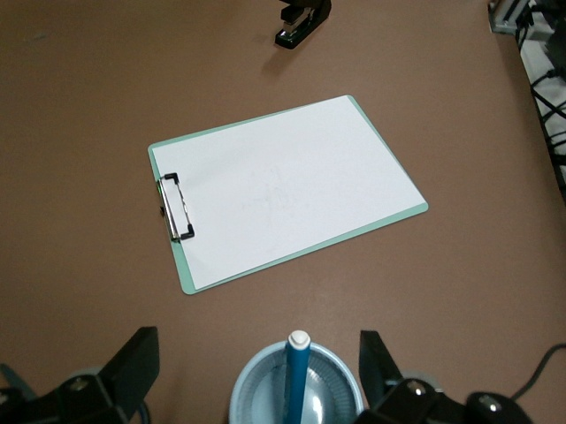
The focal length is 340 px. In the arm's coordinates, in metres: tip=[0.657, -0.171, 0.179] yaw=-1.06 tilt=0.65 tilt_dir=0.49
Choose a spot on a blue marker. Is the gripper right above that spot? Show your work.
Blue marker: pixel (296, 375)
Where the gripper would land: (267, 364)
Error right in the picture ≈ 0.021 m
Error up in the picture ≈ -0.008 m
Picture right, in the arm's axes = (cos(yaw), sin(yaw)) = (cos(-1.06), sin(-1.06)) = (0.489, -0.872)
Picture up, in the arm's axes = (-sin(yaw), cos(yaw)) = (0.872, 0.489)
Move = error right × picture right + error up × picture up = 0.021 × (0.489, -0.872) + (-0.008) × (0.872, 0.489) = (0.003, -0.022) m
Target = tip + move = (0.657, -0.171) + (0.003, -0.022) = (0.660, -0.193) m
Distance to move = √(0.003² + (-0.022)²) = 0.022 m
Lined up (within 0.02 m)? 0.022 ≥ 0.02, so no
